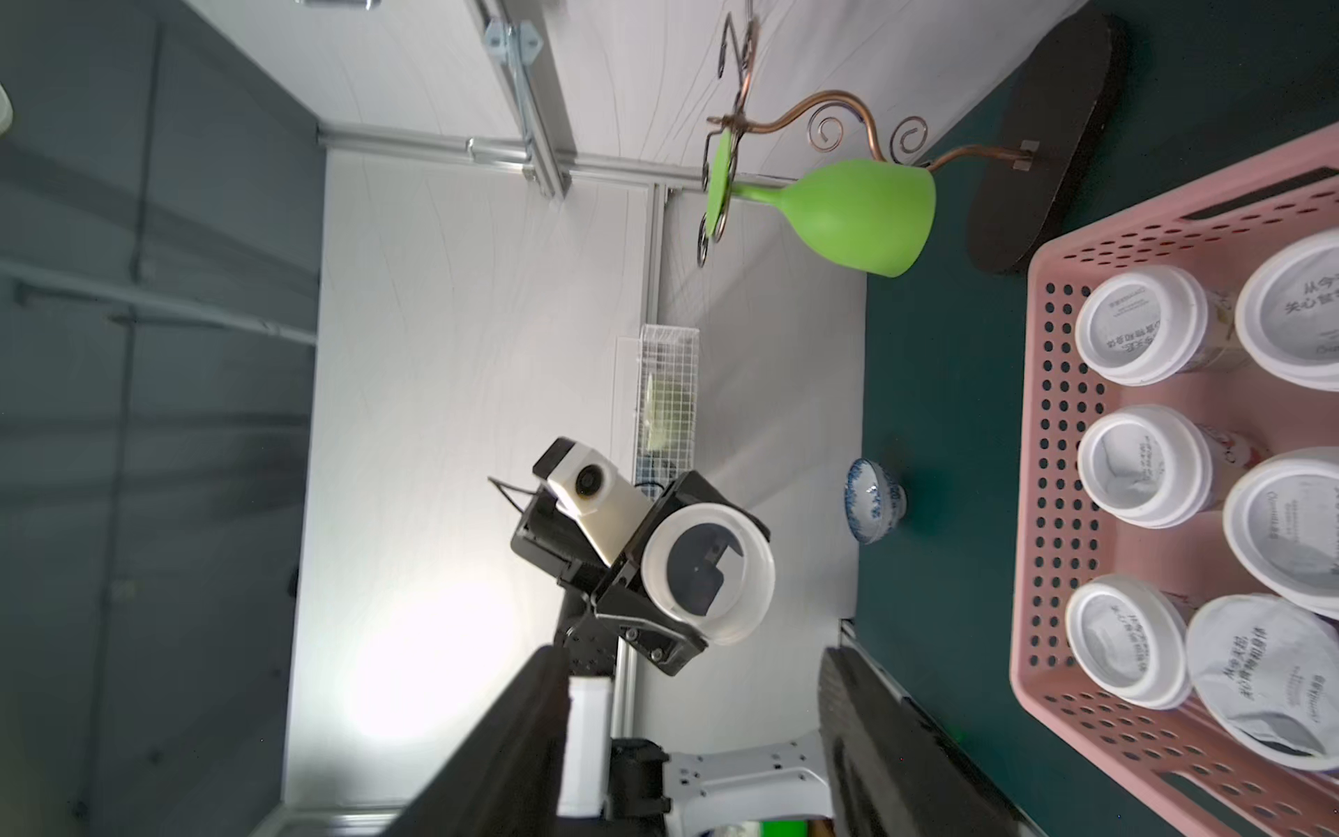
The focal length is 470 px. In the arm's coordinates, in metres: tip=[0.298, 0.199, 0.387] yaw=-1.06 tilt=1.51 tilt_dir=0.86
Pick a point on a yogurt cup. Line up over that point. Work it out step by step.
Yogurt cup: pixel (1155, 326)
Going straight down, the gripper lands: right of the picture
Gap right in the picture ~ -0.016 m
Gap up in the picture ~ 0.202 m
Picture right, in the arm's axes = (cos(yaw), sin(yaw)) = (cos(-1.06), sin(-1.06)) = (0.489, -0.872)
Picture up, in the arm's axes = (-sin(yaw), cos(yaw)) = (0.872, 0.489)
Move = gap right * picture right + gap up * picture up = -0.016 * (0.489, -0.872) + 0.202 * (0.872, 0.489) = (0.168, 0.113) m
Goal = tip + move = (0.298, 0.199) + (0.168, 0.113) = (0.466, 0.312) m
Length of the move = sqrt(0.168**2 + 0.113**2) = 0.202 m
Lined up to begin with (within 0.02 m)? 0.202 >= 0.02, so no
